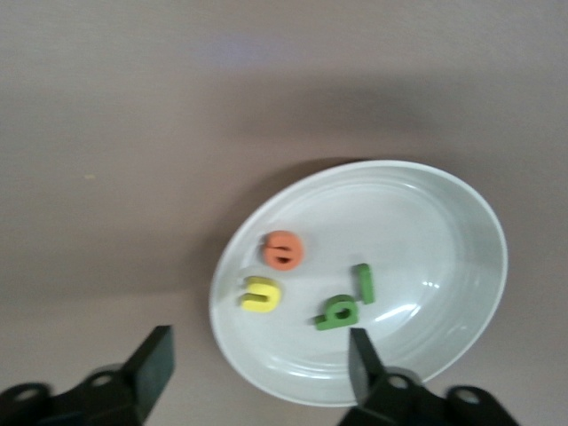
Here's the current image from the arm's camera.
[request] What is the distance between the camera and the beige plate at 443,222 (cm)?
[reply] 23.0 centimetres, roughly.
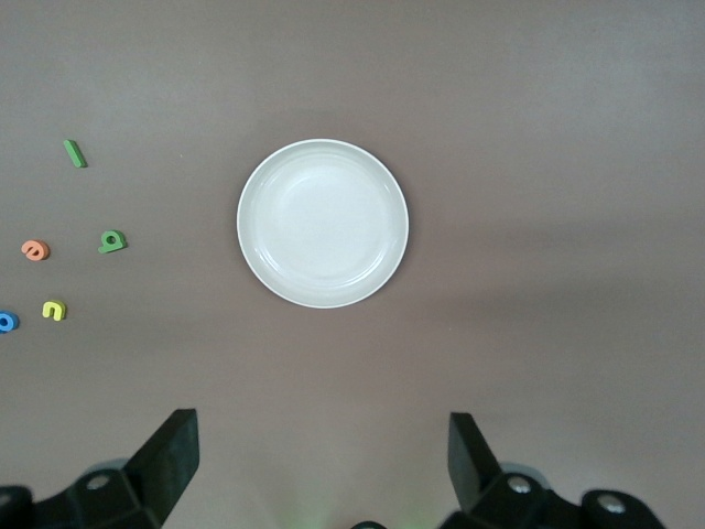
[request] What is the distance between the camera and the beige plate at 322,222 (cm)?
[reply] 51.3 centimetres, roughly.
